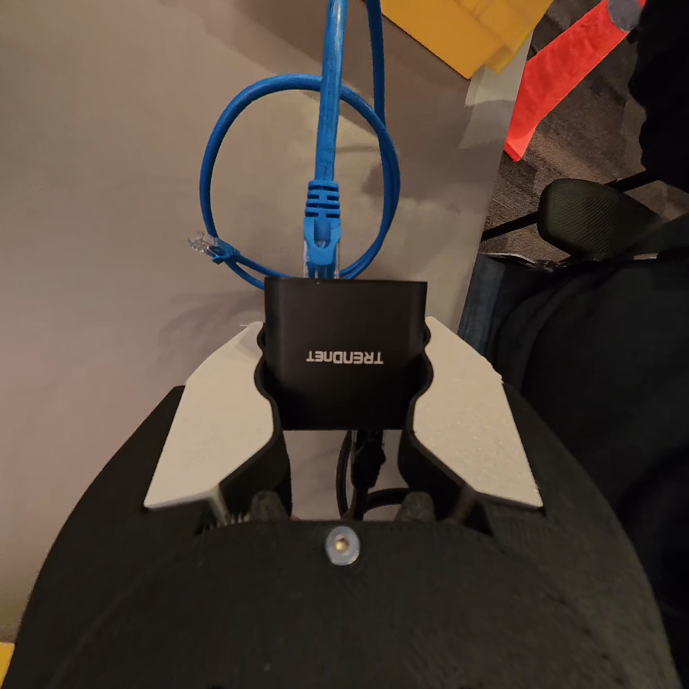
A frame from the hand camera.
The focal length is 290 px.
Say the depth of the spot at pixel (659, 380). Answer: 9.2 in, roughly.
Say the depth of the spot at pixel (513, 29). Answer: 10.9 in, roughly.
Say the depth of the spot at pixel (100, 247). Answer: 8.8 in, roughly.
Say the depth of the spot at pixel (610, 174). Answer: 60.2 in, roughly.
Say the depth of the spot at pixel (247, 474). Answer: 2.6 in, roughly.
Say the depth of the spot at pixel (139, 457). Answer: 2.6 in, roughly.
